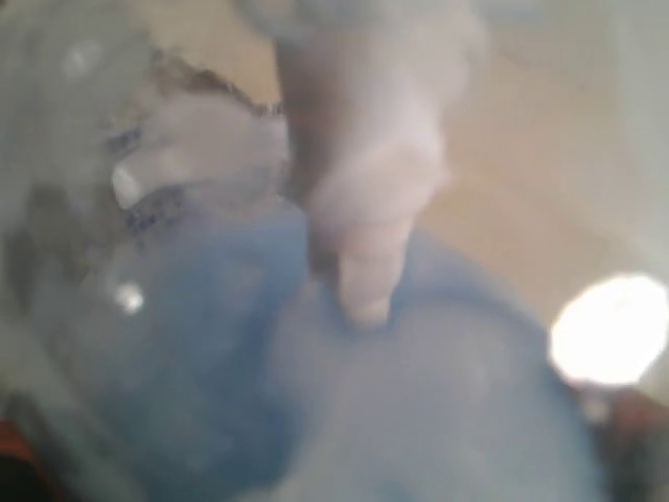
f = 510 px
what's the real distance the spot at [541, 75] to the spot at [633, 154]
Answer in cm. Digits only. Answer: 6.7
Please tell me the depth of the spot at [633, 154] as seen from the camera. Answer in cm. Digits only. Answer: 29.2
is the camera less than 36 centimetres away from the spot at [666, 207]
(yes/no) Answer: Yes.
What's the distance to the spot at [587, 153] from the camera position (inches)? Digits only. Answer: 11.1
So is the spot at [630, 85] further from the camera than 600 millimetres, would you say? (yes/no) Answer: No.
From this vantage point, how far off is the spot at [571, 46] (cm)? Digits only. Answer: 31.0
